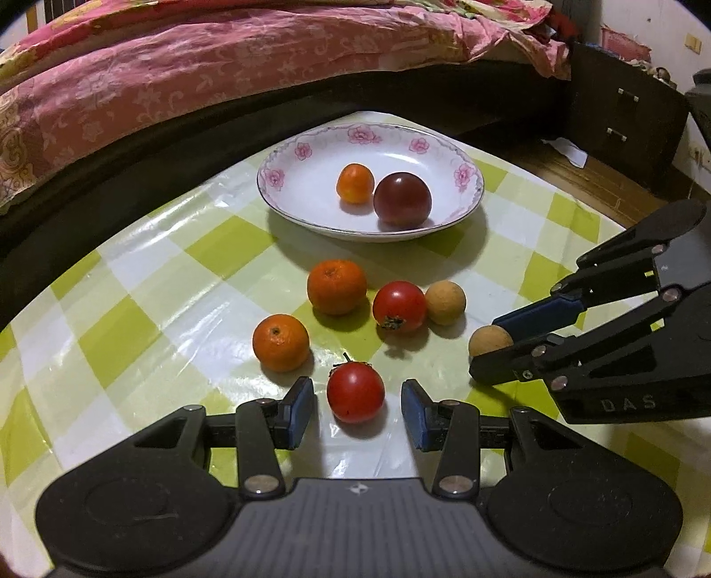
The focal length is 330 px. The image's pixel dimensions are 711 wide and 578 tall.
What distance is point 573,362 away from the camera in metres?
0.107

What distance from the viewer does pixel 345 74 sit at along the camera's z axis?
0.347 m

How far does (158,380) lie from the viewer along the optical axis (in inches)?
6.50

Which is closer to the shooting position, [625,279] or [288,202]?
[625,279]

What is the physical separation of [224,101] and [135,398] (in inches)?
11.31

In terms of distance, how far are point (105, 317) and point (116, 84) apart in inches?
8.18

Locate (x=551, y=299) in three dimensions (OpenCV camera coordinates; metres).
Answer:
(0.102, -0.005, 0.152)

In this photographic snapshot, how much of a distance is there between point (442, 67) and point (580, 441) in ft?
1.982

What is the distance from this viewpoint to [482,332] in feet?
0.560

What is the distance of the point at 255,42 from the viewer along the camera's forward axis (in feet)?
0.820

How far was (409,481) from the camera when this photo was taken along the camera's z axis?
0.061 meters

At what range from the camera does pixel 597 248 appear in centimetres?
14.7

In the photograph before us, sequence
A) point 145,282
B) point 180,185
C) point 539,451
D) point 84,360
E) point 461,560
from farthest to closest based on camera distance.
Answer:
point 180,185 > point 145,282 > point 84,360 > point 539,451 > point 461,560

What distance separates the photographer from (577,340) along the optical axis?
10.8 cm

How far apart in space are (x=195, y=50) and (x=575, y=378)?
379 mm

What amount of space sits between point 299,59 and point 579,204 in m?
0.350

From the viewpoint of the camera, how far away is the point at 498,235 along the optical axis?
0.819 feet

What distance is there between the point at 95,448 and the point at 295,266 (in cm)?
18.0

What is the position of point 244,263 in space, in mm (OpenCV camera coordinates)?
(-81, -32, 226)

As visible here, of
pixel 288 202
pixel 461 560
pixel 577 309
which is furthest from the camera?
pixel 288 202

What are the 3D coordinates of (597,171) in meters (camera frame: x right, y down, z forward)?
(0.956, -0.539, 0.970)

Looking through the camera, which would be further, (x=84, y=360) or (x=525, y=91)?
(x=525, y=91)

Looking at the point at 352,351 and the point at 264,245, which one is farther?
the point at 264,245
